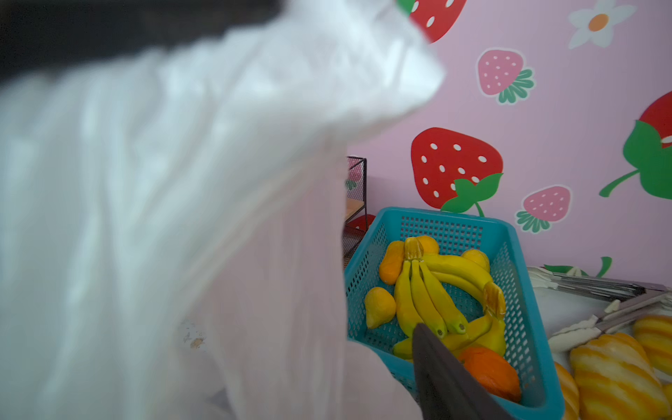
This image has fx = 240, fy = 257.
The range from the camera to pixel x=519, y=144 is 42.3cm.
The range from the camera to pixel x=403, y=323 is 36.7cm.
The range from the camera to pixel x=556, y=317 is 39.4cm.
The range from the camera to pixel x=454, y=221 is 51.0cm.
